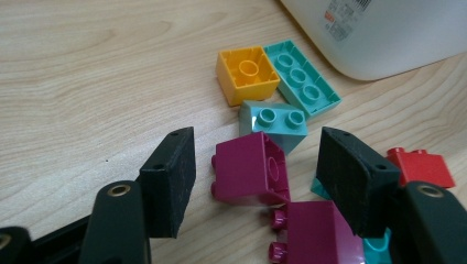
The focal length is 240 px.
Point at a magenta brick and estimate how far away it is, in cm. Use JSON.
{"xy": [250, 184], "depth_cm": 11.3}
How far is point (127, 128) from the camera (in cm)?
14.1
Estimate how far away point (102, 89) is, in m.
0.150
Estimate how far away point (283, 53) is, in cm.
18.1
